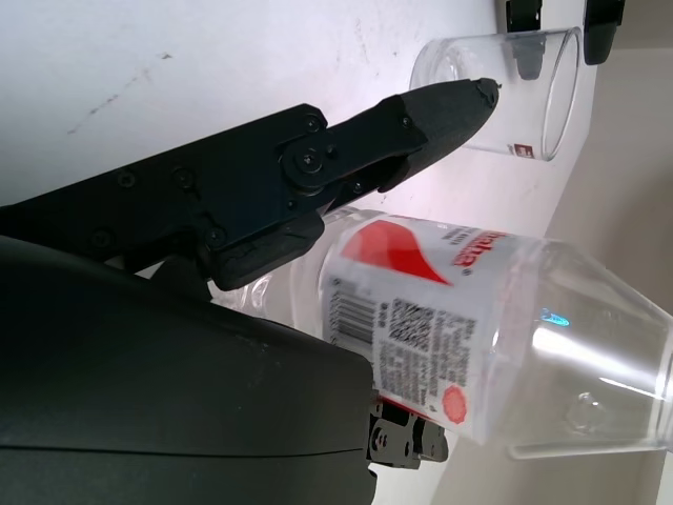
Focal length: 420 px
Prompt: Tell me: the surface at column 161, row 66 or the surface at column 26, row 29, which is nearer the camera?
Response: the surface at column 26, row 29

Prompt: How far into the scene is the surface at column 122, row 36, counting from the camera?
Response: ~12.5 cm

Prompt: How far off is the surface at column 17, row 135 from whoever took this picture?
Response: ~11.0 cm

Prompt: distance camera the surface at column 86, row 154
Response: ~12.5 cm

